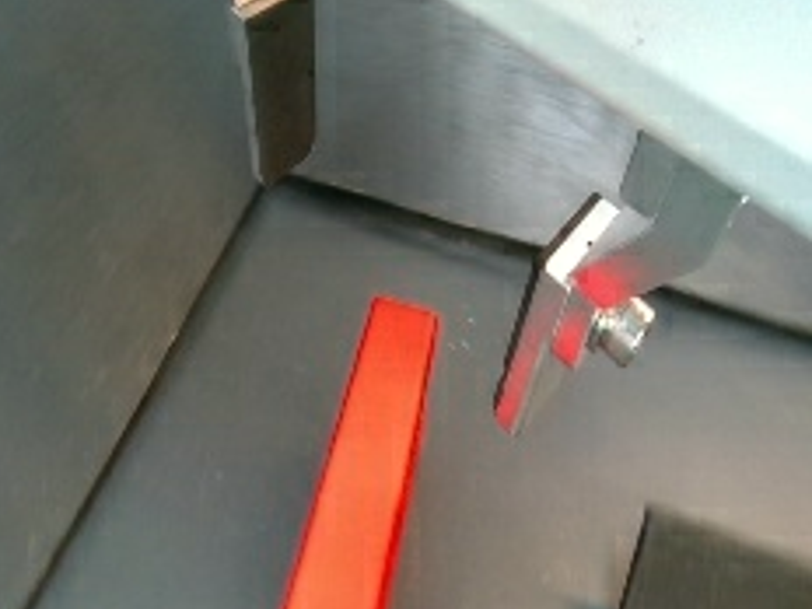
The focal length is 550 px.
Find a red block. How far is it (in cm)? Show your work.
Position in the image: (334, 607)
Edges: (309, 517), (398, 535)
Apparent size = sqrt((398 - 309)^2 + (535 - 517)^2) = 91 px
Physical size: about 2.6 cm
Distance from the camera = focal length * physical size / apparent size = 550 * 2.6 / 91 = 15.7 cm
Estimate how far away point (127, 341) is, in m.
0.241
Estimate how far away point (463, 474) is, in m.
0.237
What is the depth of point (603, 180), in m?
0.281
